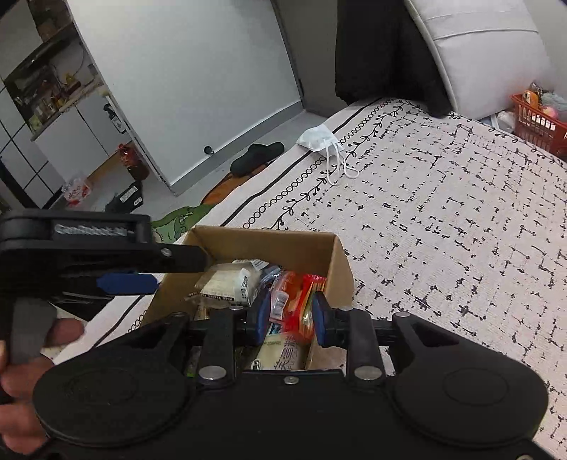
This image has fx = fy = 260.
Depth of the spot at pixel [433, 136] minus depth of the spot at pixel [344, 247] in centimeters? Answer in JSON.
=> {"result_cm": 6.4}
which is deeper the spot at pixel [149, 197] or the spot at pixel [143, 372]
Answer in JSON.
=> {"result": "spot at pixel [149, 197]"}
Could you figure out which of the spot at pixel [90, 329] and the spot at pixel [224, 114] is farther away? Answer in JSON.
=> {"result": "spot at pixel [224, 114]"}
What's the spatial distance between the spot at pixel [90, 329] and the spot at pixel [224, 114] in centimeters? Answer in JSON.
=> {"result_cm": 118.2}
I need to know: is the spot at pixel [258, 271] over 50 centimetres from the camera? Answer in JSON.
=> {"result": false}
